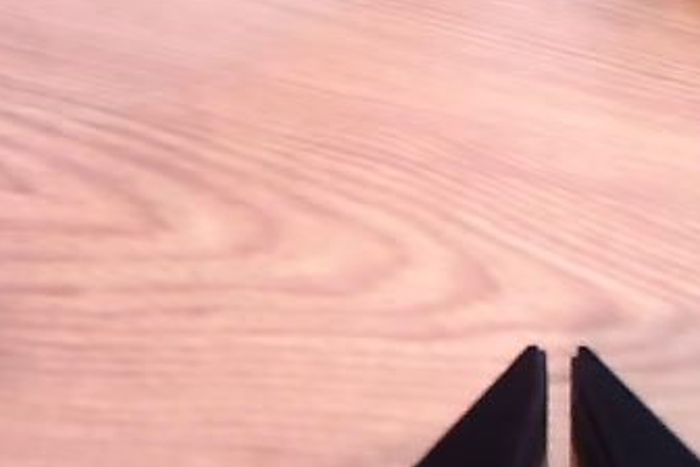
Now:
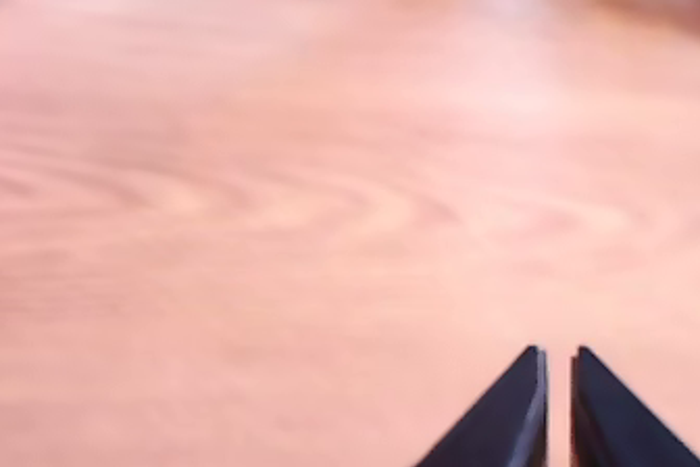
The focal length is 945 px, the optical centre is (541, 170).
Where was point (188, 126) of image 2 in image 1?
[207, 108]
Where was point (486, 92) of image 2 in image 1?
[542, 102]
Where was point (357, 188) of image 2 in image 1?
[392, 231]
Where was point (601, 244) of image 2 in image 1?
[638, 344]
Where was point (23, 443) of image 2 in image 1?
out of view
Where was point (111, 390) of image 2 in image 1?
out of view
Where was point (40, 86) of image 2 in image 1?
[30, 16]
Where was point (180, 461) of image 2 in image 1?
out of view
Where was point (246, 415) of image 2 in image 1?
out of view
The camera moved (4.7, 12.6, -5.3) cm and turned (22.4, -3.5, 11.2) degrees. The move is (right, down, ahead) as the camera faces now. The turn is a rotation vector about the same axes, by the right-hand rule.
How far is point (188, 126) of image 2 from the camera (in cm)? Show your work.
In image 1: (207, 108)
Lens distortion: small
Without the rotation = (207, 108) rotated by (-22.4, 3.5, -11.2) degrees = (283, 550)
Disparity in y = 550 - 126 = 424 px
Pixels from centre = 550 - 170 = 380 px
Depth = (focal length * move down - pixels from centre * move ahead) / disparity = (945 * 12.6 - 380 * (-5.3)) / 424 = (11907 - (-2014)) / 424 = 13921 / 424 = 32.8 cm
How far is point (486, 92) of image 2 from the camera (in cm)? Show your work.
In image 1: (542, 102)
Lens distortion: small
Without the rotation = (542, 102) rotated by (-22.4, 3.5, -11.2) degrees = (625, 475)
Disparity in y = 475 - 92 = 383 px
Pixels from centre = 475 - 170 = 305 px
Depth = (focal length * move down - pixels from centre * move ahead) / disparity = (945 * 12.6 - 305 * (-5.3)) / 383 = (11907 - (-1616.5)) / 383 = 13523.5 / 383 = 35.3 cm
